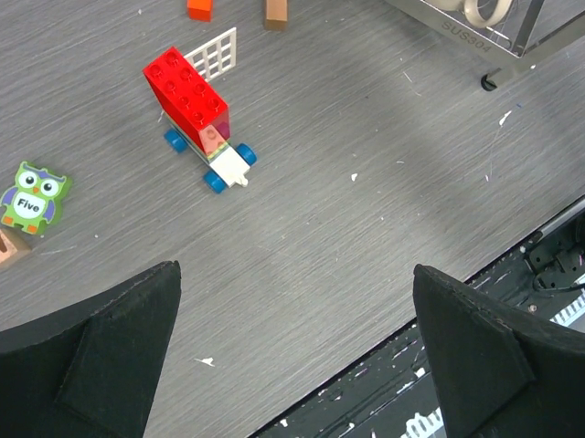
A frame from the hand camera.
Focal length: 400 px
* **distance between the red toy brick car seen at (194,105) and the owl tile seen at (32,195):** 9.3 inches
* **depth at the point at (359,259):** 19.3 inches
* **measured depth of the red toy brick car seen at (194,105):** 12.2 inches
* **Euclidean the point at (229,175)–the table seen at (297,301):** 6.6 inches
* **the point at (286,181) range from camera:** 18.9 inches
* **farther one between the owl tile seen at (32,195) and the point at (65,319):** The owl tile seen at (32,195)
